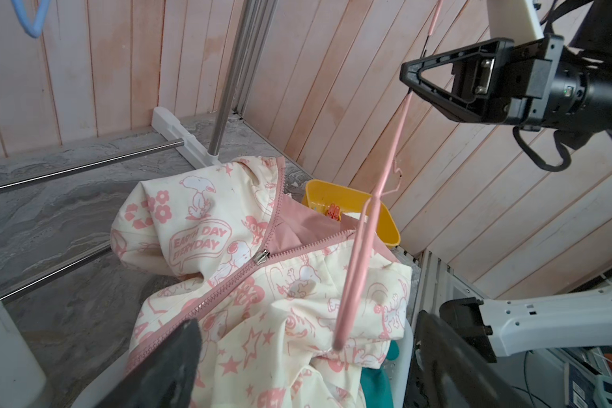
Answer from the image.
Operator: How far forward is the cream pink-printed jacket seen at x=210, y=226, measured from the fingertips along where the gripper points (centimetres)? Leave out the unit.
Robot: 14.0
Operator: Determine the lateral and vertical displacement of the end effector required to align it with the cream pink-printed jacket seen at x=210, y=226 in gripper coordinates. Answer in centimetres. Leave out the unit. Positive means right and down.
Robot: -9.3, 6.3
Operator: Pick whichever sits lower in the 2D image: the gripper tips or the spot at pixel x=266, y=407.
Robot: the spot at pixel x=266, y=407
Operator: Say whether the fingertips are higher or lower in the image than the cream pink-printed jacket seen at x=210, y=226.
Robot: lower
